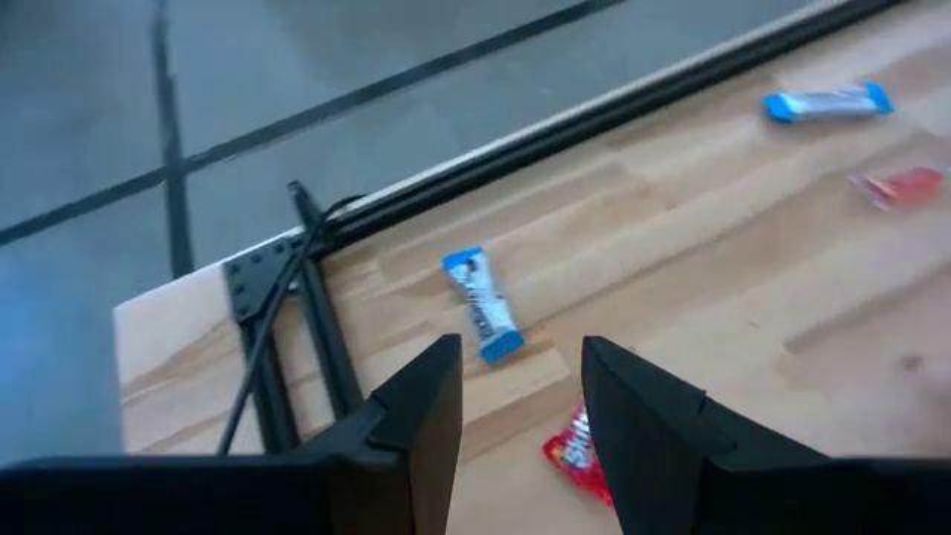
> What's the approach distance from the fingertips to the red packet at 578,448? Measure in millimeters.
About 163 mm along the axis.
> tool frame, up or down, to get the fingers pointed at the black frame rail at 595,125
To aim directly at the black frame rail at 595,125, the end effector must shift, in its own frame, up.
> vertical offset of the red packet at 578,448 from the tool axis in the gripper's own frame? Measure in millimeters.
The up/down move of the end effector in its own frame that lines it up with the red packet at 578,448 is 163 mm down.
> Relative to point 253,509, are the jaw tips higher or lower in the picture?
The jaw tips are higher in the picture.
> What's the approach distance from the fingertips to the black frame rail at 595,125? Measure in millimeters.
About 360 mm along the axis.
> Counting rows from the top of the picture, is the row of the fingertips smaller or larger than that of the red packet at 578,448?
The row number is smaller for the fingertips.
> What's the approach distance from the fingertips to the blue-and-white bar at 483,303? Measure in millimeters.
About 239 mm along the axis.
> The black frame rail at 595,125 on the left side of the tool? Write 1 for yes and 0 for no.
0
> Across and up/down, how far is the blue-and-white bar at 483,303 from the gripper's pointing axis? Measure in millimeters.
You'd move 8 mm to the left and 92 mm down.
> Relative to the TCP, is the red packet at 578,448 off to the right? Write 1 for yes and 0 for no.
1
